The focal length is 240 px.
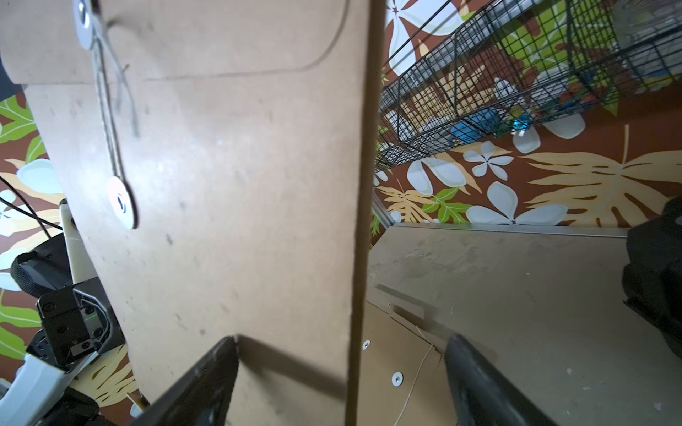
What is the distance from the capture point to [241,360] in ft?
0.33

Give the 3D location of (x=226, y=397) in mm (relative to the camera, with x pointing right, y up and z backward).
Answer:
(-41, -63, -88)

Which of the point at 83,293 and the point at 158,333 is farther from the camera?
the point at 83,293

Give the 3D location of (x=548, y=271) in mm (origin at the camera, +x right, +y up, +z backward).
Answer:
(374, -98, -428)

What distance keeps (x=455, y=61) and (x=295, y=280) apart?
49.6 centimetres

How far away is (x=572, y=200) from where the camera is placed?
0.45 meters

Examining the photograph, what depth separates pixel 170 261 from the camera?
0.11 m

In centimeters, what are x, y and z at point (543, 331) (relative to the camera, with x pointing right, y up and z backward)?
(31.4, -17.0, -36.8)

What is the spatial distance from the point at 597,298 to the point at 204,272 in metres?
0.52

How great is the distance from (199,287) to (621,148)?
1.813 ft

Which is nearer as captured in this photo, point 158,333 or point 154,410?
point 154,410

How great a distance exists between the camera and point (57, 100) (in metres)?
0.13

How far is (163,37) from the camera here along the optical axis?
7.3cm

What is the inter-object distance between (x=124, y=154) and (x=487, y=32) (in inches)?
17.46

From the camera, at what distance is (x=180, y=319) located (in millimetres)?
123

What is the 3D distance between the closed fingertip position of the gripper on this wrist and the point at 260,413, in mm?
48

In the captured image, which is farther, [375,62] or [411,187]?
[411,187]

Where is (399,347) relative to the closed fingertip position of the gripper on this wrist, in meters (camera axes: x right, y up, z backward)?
(0.127, -0.215, -0.412)

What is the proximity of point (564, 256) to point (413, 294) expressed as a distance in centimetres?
30.1

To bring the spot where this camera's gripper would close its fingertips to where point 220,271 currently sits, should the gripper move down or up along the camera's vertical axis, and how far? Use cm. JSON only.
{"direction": "up", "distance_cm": 3.0}

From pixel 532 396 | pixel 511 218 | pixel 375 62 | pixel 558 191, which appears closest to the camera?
pixel 375 62

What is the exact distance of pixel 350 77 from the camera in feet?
0.15

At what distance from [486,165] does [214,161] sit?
1.938 feet

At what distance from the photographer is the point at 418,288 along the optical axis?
602 millimetres

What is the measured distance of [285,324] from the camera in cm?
7.9

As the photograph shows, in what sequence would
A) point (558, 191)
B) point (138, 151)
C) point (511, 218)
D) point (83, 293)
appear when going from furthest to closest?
point (511, 218), point (558, 191), point (83, 293), point (138, 151)

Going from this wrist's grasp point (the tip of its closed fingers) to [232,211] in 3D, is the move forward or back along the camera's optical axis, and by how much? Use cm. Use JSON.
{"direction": "back", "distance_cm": 1.8}
